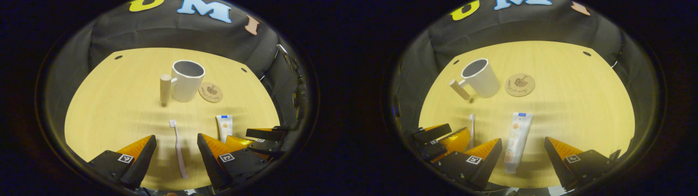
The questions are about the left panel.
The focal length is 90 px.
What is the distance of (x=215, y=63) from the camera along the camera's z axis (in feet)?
1.528

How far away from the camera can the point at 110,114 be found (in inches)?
8.22

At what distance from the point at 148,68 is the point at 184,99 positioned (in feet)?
0.799

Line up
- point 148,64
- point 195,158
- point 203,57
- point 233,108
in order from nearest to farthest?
point 195,158 → point 233,108 → point 148,64 → point 203,57

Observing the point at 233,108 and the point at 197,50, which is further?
the point at 197,50

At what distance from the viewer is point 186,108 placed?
0.250 metres

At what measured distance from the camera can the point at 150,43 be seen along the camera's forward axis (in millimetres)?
531

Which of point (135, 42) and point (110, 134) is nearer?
point (110, 134)

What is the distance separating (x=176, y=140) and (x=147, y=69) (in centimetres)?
33.5

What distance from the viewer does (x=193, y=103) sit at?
263mm

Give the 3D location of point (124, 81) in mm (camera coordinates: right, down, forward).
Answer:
(-197, -83, 298)

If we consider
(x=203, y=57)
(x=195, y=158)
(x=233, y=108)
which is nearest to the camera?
(x=195, y=158)

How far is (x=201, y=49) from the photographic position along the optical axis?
54.7cm

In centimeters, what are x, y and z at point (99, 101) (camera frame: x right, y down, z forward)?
(-27.2, 0.6, 23.2)

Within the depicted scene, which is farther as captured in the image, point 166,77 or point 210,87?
point 210,87

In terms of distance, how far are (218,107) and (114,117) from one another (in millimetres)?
329

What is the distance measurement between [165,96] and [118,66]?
1.224ft

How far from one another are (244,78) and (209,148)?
0.558 m

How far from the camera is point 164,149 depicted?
0.574 feet

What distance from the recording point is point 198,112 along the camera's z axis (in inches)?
9.68

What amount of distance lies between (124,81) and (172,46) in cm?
49.1

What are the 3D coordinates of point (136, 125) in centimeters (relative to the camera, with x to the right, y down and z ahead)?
(-10.0, 7.8, 20.3)

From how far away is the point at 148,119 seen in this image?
219mm
